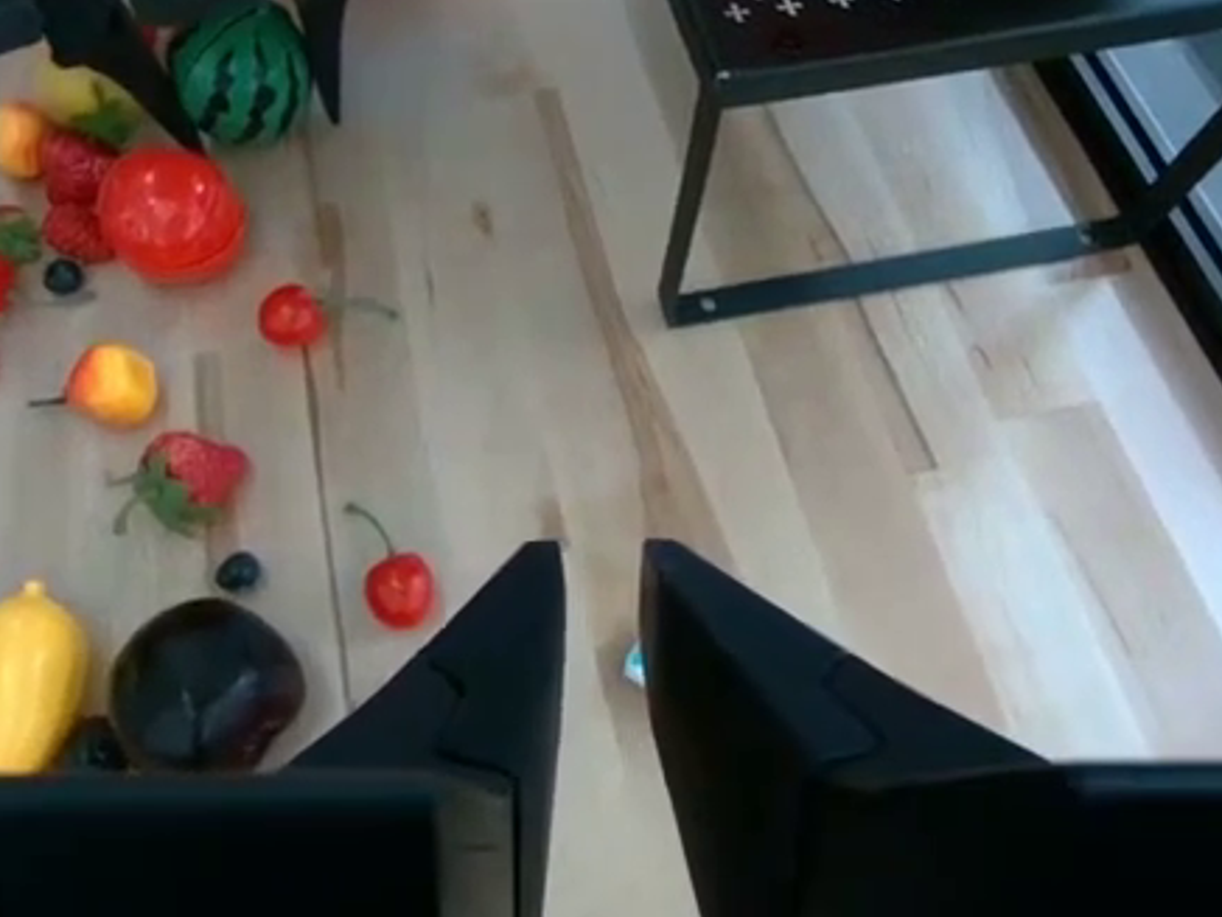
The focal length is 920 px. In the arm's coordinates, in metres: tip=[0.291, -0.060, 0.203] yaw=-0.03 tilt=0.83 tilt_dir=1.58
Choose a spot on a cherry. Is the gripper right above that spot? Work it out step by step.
Cherry: pixel (396, 587)
Going straight down, the gripper lands at: (588, 789)
Offset right in the image ≈ -0.064 m
Offset up in the image ≈ 0.062 m
Image right, in the arm's axes = (cos(yaw), sin(yaw)) = (cos(-0.03), sin(-0.03)) = (1.000, -0.030)
Image up, in the arm's axes = (-sin(yaw), cos(yaw)) = (0.030, 1.000)
Move = offset right * image right + offset up * image up = -0.064 * (1.000, -0.030) + 0.062 * (0.030, 1.000) = (-0.062, 0.064) m
Target = tip + move = (0.291, -0.060) + (-0.062, 0.064) = (0.229, 0.004) m
Length of the move = sqrt((-0.062)^2 + 0.064^2) = 0.089 m
Lined up (within 0.02 m)? 0.089 >= 0.02, so no
